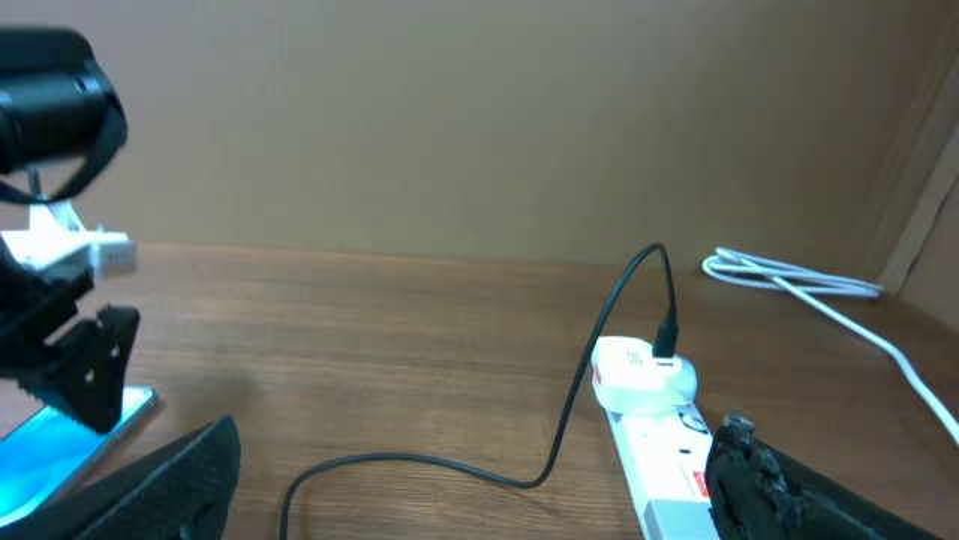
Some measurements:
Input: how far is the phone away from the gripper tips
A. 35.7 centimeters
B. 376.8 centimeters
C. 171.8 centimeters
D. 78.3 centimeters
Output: A
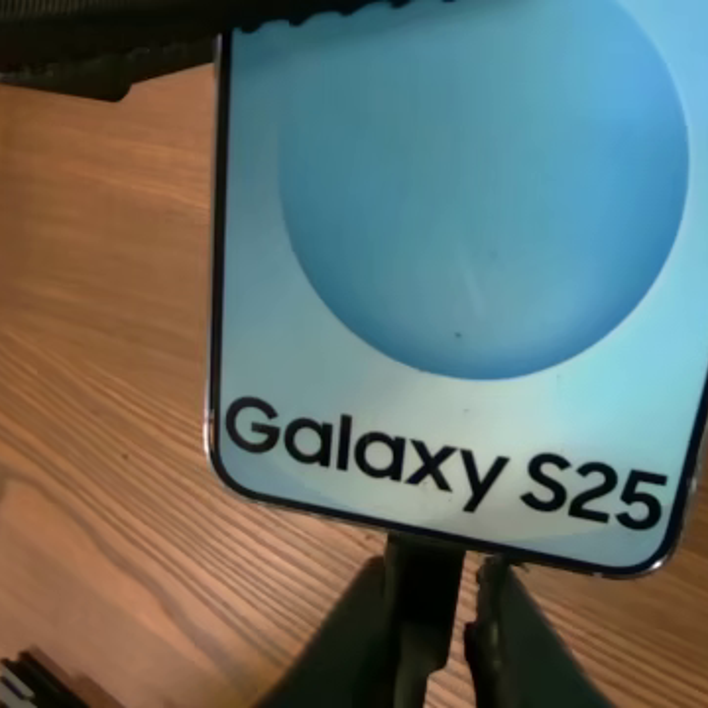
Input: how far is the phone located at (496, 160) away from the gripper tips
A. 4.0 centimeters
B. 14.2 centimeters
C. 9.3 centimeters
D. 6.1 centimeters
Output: D
